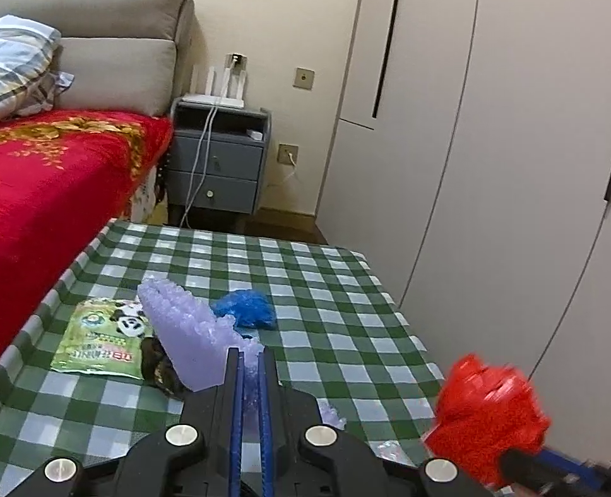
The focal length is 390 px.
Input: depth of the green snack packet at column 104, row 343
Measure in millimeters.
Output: It's about 348 mm away.
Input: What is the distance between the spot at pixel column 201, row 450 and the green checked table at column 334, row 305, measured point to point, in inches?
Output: They're about 19.0 in apart.
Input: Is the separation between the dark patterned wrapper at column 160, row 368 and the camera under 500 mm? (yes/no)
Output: yes
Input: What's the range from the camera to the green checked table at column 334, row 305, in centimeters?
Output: 54.8 cm or so.
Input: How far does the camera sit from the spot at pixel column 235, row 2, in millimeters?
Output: Its depth is about 1373 mm.
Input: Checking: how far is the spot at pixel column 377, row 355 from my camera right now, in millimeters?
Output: That's 458 mm.
